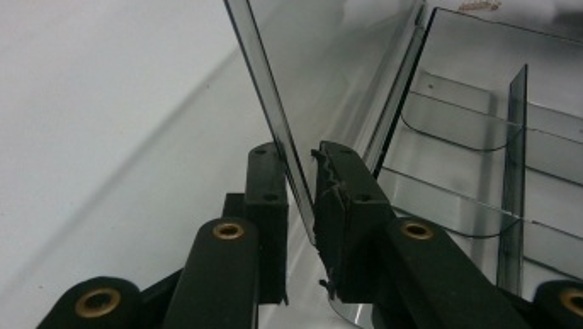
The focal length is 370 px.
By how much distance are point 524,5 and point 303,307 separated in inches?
12.84

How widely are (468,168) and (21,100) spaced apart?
261mm

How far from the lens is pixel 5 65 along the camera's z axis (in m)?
0.230

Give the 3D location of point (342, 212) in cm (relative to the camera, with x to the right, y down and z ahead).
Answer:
(1.1, 1.0, 8.1)

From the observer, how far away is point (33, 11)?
0.272 metres

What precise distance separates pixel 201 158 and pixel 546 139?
0.573 feet

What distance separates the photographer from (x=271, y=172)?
93 millimetres

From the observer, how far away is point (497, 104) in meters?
0.239

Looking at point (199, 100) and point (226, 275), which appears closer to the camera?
point (226, 275)

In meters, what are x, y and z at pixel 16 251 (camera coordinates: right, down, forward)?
(-0.121, 0.038, 0.153)

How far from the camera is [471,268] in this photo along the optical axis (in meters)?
0.064

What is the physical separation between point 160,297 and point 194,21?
25.8cm

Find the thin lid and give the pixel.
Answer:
(330, 34)

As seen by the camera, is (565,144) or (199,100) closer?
(565,144)

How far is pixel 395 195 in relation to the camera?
0.602 ft

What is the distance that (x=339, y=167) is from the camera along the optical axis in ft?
0.311

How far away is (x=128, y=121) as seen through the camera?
0.679 feet

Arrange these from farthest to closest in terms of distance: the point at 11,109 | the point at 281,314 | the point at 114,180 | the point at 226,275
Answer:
the point at 11,109 > the point at 114,180 > the point at 281,314 > the point at 226,275
